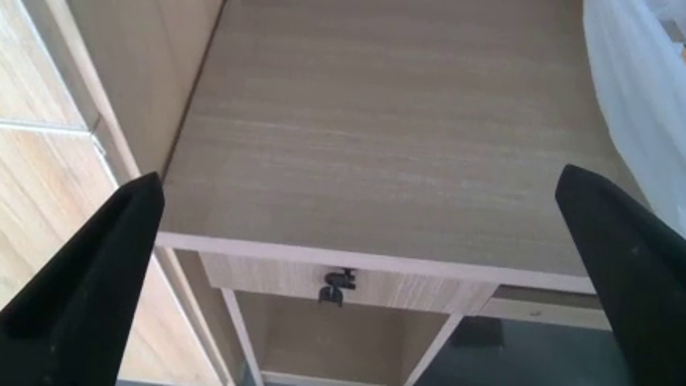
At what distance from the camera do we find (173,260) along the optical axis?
503mm

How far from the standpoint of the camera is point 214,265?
50.0cm

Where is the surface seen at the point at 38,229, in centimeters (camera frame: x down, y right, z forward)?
(3.4, -28.3, 45.6)

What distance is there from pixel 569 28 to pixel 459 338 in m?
0.703

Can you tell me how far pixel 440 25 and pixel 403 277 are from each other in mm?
298

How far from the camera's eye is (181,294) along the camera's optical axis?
0.572 meters

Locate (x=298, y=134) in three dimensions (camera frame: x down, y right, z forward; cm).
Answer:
(-5.5, -4.3, 49.0)

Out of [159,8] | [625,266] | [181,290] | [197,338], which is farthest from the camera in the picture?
[197,338]

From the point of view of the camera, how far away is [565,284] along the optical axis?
17.14 inches

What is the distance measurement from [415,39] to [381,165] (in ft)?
0.609

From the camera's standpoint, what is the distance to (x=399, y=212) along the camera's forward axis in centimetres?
44.9

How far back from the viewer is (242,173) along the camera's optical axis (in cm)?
46.0

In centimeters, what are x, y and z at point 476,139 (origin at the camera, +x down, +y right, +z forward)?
(-5.1, 12.6, 50.5)

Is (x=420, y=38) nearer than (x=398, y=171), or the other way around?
(x=398, y=171)

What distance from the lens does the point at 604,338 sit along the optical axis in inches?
44.86

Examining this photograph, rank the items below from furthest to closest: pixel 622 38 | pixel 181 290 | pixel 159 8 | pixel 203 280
pixel 203 280 → pixel 181 290 → pixel 622 38 → pixel 159 8

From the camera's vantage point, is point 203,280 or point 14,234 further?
point 203,280

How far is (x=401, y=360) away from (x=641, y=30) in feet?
2.230

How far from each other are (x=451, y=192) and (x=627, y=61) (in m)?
0.183

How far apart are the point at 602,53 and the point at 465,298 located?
0.866 ft

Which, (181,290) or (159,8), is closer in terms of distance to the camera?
(159,8)

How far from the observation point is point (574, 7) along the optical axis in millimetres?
641

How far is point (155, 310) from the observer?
61.6 centimetres
